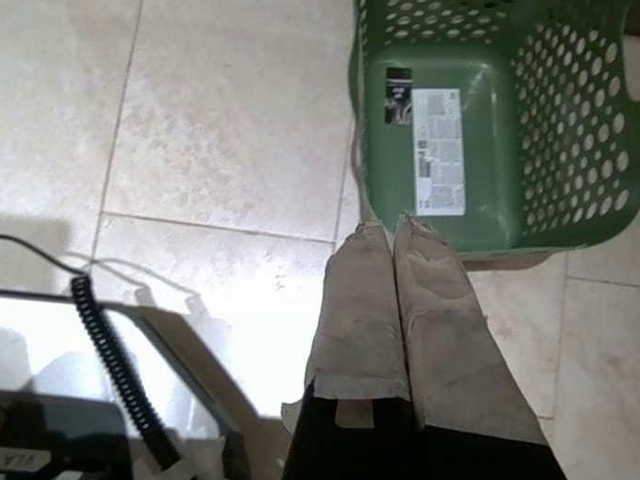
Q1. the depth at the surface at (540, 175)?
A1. 797 millimeters from the camera.

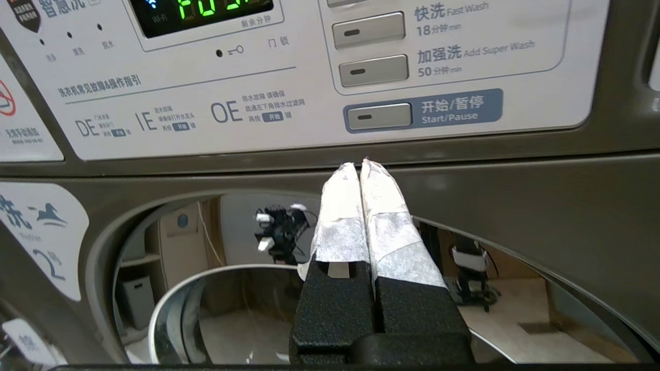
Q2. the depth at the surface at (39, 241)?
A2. 332 millimeters from the camera.

